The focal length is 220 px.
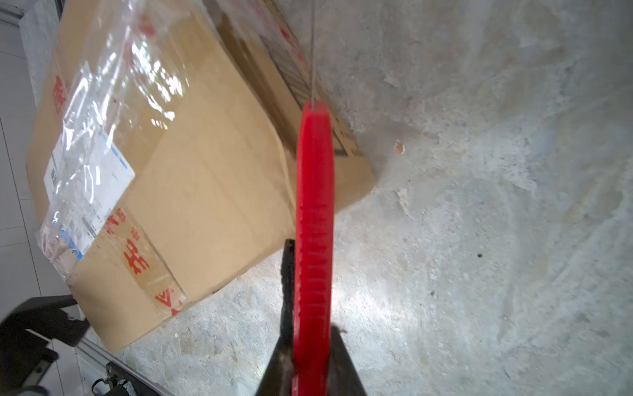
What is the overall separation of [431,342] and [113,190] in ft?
0.914

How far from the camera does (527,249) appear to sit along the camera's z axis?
0.525 ft

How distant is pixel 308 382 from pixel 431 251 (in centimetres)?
16.1

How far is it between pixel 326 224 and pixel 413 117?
157mm

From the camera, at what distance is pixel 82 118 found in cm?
15.0

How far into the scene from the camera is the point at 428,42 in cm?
16.7

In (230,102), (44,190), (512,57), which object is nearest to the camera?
(230,102)

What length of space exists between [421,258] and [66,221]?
304 millimetres

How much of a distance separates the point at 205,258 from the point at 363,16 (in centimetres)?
21.3

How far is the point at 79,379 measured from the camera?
65.2 cm

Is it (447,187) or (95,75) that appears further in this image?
(447,187)

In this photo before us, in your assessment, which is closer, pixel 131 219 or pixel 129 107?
pixel 129 107

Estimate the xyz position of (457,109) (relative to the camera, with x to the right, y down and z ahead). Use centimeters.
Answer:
(11.4, -7.3, 16.5)

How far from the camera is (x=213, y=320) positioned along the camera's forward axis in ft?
1.102

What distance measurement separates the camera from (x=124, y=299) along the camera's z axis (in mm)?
177

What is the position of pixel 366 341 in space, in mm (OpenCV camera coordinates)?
(64, 122, 228)

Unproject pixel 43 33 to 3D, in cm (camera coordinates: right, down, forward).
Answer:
(-50.3, -32.9, 43.2)

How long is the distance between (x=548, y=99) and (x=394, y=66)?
0.101 meters

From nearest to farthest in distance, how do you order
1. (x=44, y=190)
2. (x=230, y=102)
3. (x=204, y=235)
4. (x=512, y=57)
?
(x=230, y=102)
(x=204, y=235)
(x=512, y=57)
(x=44, y=190)

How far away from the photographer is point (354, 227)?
0.215 meters

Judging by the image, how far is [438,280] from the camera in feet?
0.620

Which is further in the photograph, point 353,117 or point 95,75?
point 353,117

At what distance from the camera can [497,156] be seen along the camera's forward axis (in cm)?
15.9
